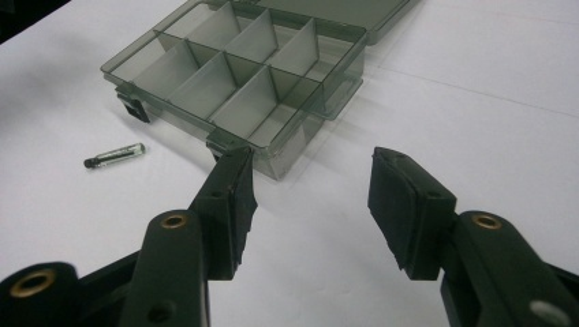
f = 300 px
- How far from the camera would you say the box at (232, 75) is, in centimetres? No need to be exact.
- Close to 26 cm.
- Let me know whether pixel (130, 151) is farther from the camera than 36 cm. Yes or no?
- No
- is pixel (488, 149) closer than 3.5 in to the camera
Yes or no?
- No
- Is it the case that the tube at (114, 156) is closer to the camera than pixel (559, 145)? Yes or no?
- No
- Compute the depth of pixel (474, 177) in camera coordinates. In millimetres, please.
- Roughly 186 mm.
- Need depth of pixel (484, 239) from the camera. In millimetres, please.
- Pixel (484, 239) sits about 63 mm away.
